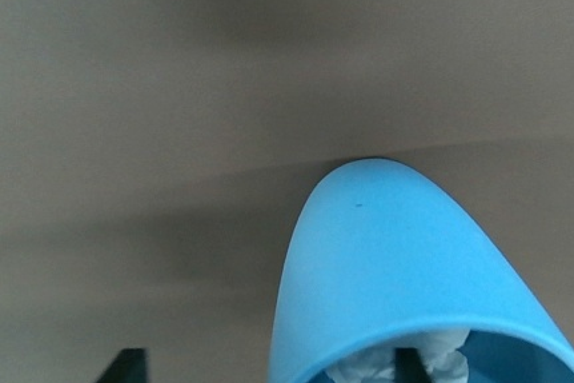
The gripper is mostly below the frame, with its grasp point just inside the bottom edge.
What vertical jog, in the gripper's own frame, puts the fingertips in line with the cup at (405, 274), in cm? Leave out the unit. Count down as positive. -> -4.3
